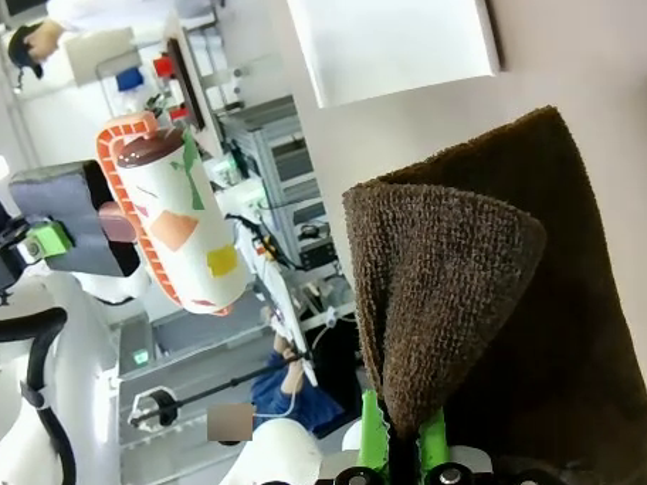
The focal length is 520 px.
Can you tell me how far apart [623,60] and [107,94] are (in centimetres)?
603.6

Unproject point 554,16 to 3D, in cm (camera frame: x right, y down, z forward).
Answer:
(11.7, -11.6, 22.8)

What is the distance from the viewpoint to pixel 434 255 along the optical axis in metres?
0.118

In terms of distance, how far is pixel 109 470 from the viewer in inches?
148.68

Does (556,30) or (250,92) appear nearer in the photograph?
(556,30)

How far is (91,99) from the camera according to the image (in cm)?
534.1

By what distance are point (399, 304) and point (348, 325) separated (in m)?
2.258

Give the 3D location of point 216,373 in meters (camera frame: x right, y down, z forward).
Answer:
(-1.066, 1.306, 4.971)

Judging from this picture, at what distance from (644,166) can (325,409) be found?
2323mm

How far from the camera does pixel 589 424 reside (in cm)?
14.1

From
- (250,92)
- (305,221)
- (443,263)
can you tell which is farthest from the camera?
(250,92)

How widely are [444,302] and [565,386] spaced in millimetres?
61

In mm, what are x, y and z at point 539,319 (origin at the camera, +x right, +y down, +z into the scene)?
(63, 22, 141)

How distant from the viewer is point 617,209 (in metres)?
0.237

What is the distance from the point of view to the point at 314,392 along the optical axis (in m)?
2.393

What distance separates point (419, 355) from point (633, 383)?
0.277 ft

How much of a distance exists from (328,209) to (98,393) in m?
4.454

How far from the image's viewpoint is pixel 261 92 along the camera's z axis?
2519 mm

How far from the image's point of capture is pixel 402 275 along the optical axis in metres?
0.124

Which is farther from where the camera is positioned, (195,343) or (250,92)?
(195,343)

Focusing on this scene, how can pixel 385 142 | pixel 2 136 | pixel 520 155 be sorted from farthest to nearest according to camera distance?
pixel 2 136, pixel 385 142, pixel 520 155

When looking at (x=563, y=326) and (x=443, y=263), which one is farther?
(x=563, y=326)

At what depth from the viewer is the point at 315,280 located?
7.909 feet
